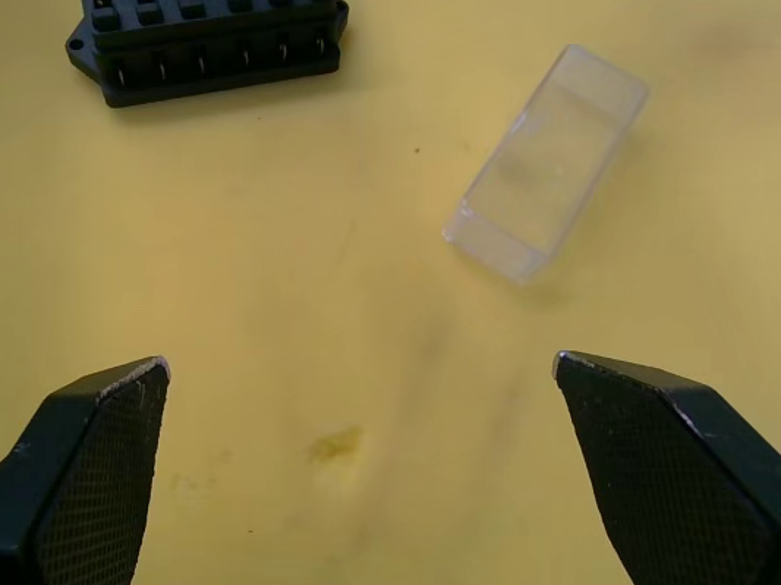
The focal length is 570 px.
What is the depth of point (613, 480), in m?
0.085
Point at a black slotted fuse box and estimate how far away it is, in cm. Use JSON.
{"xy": [157, 35], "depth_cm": 19.4}
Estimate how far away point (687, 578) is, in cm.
6.8
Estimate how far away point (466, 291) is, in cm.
19.9
